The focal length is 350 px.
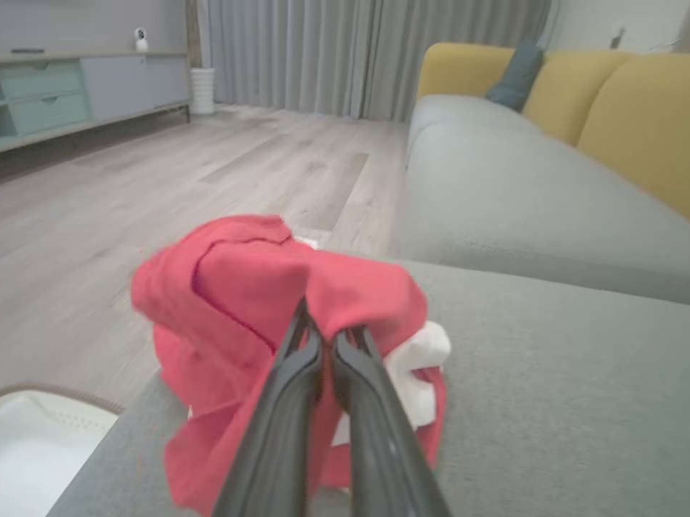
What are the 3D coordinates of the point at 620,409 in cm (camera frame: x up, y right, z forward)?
(-10.9, 19.9, 25.2)

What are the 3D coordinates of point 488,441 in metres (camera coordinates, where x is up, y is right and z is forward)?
(-0.119, 0.093, 0.225)

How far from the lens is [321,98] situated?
11.822 ft

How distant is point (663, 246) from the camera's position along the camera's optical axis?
0.585m

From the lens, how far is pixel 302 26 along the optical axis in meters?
3.338

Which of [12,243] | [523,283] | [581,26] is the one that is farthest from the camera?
[581,26]

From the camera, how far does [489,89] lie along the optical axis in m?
2.395

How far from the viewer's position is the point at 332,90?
3.557 metres

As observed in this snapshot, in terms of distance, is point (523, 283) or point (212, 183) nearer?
point (523, 283)

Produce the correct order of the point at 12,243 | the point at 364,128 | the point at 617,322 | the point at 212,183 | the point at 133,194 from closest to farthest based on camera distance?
the point at 617,322 → the point at 12,243 → the point at 133,194 → the point at 212,183 → the point at 364,128

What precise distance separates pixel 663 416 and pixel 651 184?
96.2 cm

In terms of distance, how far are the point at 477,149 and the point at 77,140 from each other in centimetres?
238.6

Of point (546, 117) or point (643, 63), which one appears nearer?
point (643, 63)

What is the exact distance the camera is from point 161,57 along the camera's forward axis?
2323 millimetres

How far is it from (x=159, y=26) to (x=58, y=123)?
1505mm

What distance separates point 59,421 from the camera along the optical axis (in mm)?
474

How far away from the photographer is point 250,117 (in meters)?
3.185

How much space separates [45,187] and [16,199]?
0.150 metres

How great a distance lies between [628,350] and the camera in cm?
31.2

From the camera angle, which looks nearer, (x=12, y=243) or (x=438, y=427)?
(x=438, y=427)

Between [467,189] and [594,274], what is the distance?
0.285 meters

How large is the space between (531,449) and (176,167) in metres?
1.976

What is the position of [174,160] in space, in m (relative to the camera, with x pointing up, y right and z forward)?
(0.547, -0.949, 1.917)
